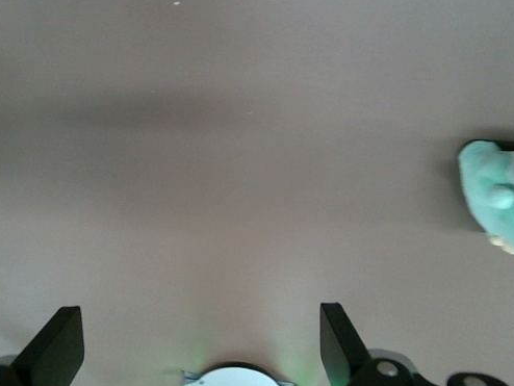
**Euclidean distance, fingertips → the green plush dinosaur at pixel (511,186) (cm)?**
roughly 35.7 centimeters

